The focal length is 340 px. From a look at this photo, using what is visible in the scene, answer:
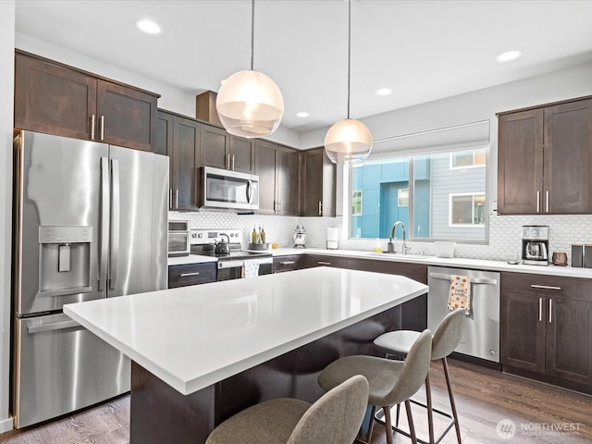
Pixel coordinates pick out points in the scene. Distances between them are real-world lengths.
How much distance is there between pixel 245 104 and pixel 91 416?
2263mm

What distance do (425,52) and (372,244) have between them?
8.04 ft

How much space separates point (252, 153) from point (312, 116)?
97cm

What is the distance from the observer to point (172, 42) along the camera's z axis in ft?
9.04

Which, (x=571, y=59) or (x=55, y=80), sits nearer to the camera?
(x=55, y=80)

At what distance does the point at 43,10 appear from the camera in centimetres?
237

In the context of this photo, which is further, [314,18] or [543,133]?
[543,133]

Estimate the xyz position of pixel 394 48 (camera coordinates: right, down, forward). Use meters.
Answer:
(0.81, -1.42, 2.81)

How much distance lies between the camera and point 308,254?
14.7 ft

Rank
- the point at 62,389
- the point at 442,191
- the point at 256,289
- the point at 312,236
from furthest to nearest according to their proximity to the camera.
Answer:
the point at 312,236, the point at 442,191, the point at 62,389, the point at 256,289

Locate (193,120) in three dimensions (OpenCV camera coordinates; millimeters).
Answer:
(-1082, -1072, 3623)

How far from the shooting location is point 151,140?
9.59 ft

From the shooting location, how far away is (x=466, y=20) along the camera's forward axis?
95.2 inches

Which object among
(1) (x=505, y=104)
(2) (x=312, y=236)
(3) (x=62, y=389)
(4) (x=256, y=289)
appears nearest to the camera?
(4) (x=256, y=289)

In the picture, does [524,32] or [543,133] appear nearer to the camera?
[524,32]

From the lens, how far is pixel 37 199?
2129 millimetres

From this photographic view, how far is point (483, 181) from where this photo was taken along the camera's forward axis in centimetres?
383

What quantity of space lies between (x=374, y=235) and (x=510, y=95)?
7.35ft

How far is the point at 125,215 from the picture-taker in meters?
2.52

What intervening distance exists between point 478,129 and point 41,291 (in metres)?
4.19

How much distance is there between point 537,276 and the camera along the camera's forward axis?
2.80 m

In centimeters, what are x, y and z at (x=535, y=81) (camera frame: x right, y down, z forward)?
(233, -137, 334)

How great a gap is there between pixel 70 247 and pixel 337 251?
3.06 m
